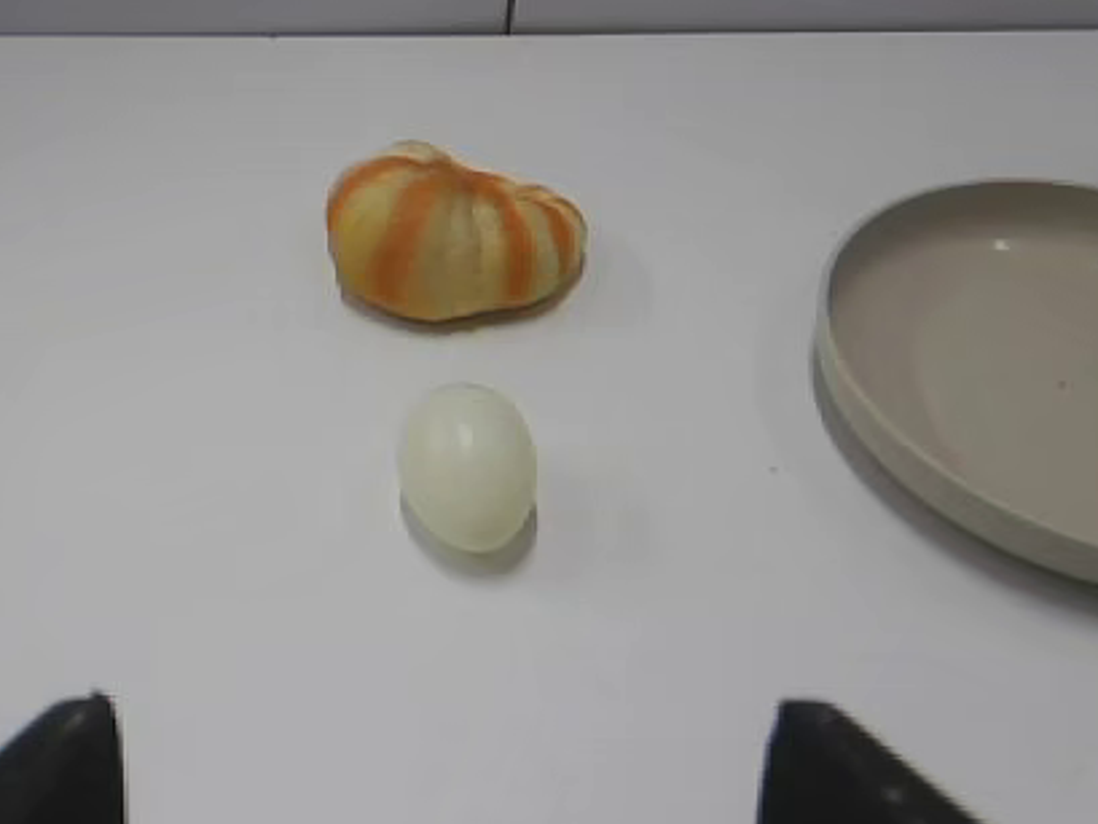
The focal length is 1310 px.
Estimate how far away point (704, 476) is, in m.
0.482
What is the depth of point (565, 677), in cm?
42.0
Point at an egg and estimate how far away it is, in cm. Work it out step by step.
Location: (468, 465)
Edges: (467, 385), (467, 570)
Size in pixels = 570 − 385 = 185 px
Physical size ≈ 6.4 cm
Depth = focal length × physical size ÷ size in pixels = 1310 × 6.4 ÷ 185 = 45.3 cm
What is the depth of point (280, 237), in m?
0.578
